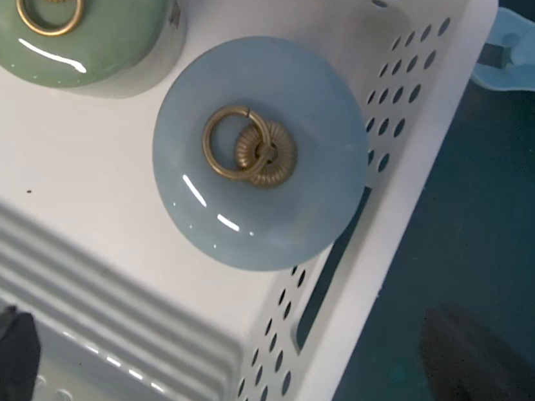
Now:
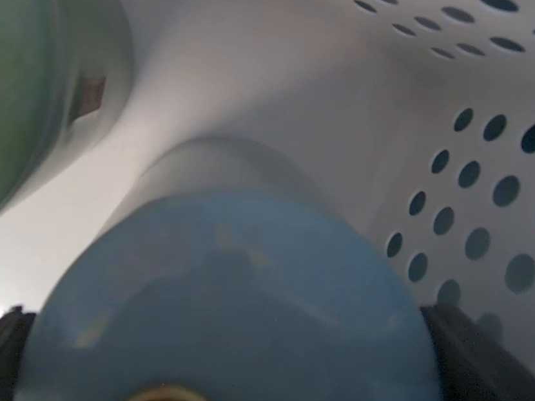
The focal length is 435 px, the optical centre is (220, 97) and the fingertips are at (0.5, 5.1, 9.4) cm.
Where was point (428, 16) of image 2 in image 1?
out of view
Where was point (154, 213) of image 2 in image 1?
[224, 46]
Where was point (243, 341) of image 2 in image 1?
[269, 87]
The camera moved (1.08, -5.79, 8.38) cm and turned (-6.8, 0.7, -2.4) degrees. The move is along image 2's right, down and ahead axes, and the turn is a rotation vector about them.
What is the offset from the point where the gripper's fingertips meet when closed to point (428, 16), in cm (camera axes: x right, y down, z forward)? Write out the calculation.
Match in image 1: out of view, so can't triangulate
Depth ≈ 11.7 cm
Right of the camera ≈ 5.6 cm
Down from the camera ≈ -2.0 cm
Offset = (right, down, depth) - fingertips = (5.6, -2.0, 11.7) - (0.5, 5.1, 9.4) = (5.1, -7.1, 2.3) cm
Is that point where the fingertips would close? no
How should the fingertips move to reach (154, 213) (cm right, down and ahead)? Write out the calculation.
Match in image 1: (224, 46)
Lens distortion: small
Without the rotation = (224, 46) rotated by (6.8, -0.7, 2.4) degrees = (222, -7)
Parallax in y = -7 - 213 = -220 px
Pixels from centre = -7 - 97 = -104 px
Depth = (focal length × move down - pixels from centre × move ahead) / parallax = (435 × (-5.79) - (-104) × 8.38) / (-220) = (-2518.65 - (-871.52)) / (-220) = -1647.13 / (-220) = 7.5 cm
Right of the camera = (x - centre x) × depth / focal length = (154 - 220) × 7.5 / 435 = -1.1 cm
Down from the camera = (y - centre y) × depth / focal length = (213 - 97) × 7.5 / 435 = 2.0 cm
Offset = (right, down, depth) - fingertips = (-1.1, 2.0, 7.5) - (0.5, 5.1, 9.4) = (-1.6, -3.1, -1.9) cm
Is that point where the fingertips would close? no
